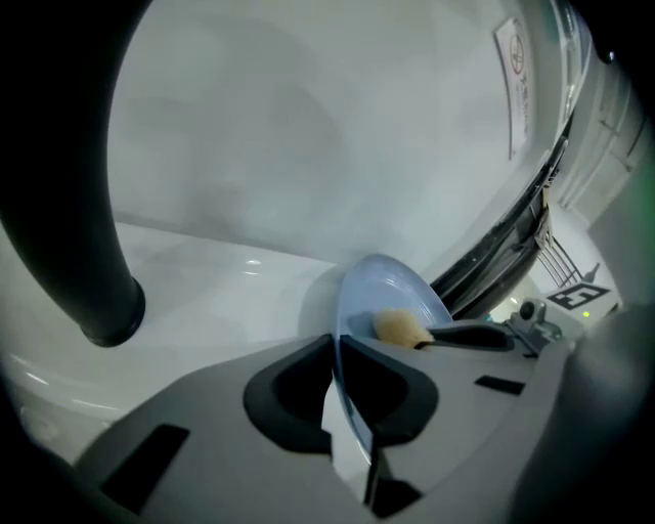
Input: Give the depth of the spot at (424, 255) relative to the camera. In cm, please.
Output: 30.4 cm
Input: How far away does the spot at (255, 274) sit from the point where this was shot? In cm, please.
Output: 11.8 cm
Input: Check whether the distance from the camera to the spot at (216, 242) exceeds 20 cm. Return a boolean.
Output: false
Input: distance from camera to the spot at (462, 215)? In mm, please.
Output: 239 mm
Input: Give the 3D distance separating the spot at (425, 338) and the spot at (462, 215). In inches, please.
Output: 10.3 in
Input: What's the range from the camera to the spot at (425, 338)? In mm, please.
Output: 121 mm
